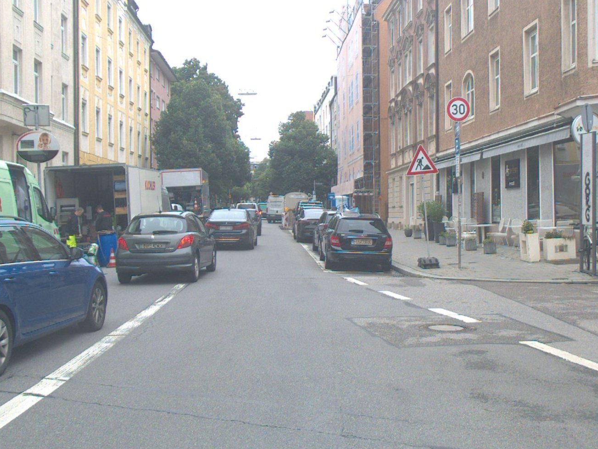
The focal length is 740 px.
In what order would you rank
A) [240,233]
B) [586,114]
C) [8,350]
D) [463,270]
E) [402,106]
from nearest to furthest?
[8,350]
[586,114]
[463,270]
[240,233]
[402,106]

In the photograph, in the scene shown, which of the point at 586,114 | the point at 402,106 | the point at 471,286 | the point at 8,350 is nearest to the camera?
the point at 8,350

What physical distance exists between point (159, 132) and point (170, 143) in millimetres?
1412

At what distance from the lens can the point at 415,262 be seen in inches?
804

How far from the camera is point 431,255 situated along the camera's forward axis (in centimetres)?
2250

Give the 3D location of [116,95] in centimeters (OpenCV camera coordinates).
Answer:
(-1328, -896, 5420)

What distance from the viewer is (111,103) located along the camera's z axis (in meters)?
52.1

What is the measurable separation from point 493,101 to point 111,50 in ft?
109

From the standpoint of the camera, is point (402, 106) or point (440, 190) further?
point (402, 106)

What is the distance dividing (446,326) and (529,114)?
15384 mm

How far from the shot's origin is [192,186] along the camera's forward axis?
151 feet

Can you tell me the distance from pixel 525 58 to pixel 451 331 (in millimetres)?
16518

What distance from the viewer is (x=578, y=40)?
60.2ft

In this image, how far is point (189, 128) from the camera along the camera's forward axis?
2543 inches

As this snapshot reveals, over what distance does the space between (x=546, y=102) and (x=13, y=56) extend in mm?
21287

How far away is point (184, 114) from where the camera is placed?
6457 cm

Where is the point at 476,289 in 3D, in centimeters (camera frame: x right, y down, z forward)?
(345, 120, 1427)

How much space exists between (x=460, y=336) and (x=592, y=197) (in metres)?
8.31

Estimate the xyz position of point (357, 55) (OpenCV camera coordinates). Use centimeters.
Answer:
(450, -1240, 5658)

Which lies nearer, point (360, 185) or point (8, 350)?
point (8, 350)

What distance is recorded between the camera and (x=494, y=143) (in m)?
26.9

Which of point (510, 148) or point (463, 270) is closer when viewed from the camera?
point (463, 270)

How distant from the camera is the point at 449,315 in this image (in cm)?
1067
